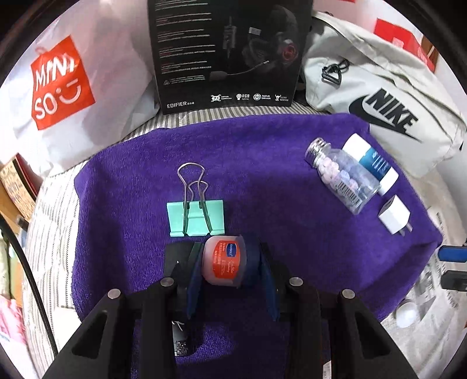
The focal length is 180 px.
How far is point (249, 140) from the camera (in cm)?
17.8
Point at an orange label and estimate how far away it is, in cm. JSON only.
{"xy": [226, 257], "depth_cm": 10.6}
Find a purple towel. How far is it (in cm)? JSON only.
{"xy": [274, 196], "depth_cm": 15.5}
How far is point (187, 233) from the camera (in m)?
0.13
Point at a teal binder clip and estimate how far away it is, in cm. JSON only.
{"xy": [201, 217], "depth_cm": 12.7}
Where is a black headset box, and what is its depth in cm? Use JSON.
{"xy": [219, 53], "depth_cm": 16.9}
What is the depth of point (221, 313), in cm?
10.4
